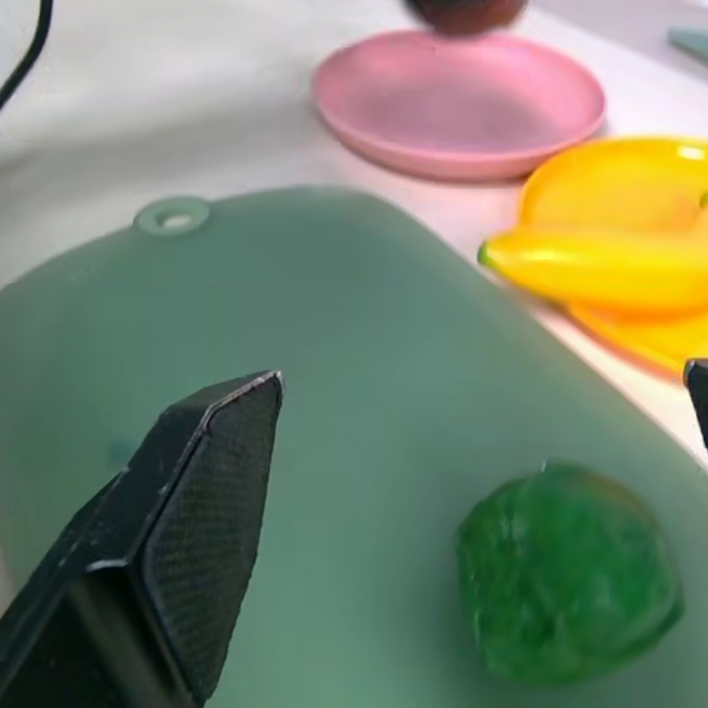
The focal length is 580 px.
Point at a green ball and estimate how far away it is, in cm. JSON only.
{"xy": [571, 586], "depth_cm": 12.9}
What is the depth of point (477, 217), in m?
0.324
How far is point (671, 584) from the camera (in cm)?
13.9
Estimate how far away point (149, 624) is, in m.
0.058
